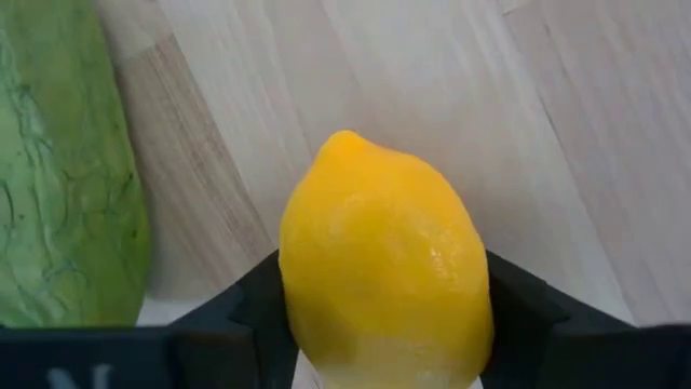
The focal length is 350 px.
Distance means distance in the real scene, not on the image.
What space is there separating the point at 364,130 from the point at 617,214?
3.17 inches

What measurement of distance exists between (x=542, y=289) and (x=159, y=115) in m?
0.120

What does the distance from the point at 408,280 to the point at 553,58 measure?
8.1 centimetres

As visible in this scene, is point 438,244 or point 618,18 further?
point 618,18

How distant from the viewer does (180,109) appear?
0.374 feet

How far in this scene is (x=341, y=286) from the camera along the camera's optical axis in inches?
2.79

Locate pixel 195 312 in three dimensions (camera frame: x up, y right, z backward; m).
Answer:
(-0.022, -0.027, -0.063)

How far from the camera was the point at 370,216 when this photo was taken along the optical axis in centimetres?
7.0

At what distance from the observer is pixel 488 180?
107mm

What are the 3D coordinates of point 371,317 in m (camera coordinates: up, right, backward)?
(-0.025, 0.005, -0.070)

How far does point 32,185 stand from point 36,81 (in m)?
0.027

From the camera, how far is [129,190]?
0.109m

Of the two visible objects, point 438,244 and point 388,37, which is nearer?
point 438,244

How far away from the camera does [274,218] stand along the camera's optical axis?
0.115 metres

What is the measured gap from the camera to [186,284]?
0.395ft

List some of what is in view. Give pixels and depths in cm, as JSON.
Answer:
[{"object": "lemon", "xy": [384, 269], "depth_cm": 6.9}]

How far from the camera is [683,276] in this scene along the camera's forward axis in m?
0.104

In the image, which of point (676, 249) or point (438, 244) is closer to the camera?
point (438, 244)
